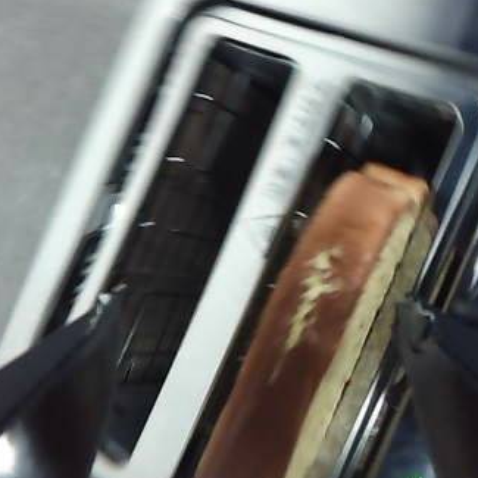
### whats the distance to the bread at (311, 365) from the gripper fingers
2.4 cm

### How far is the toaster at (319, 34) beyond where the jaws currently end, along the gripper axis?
10.2 cm

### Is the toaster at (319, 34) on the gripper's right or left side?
right

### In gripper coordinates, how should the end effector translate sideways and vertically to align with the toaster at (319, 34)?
right: 1.9 cm, up: 4.1 cm

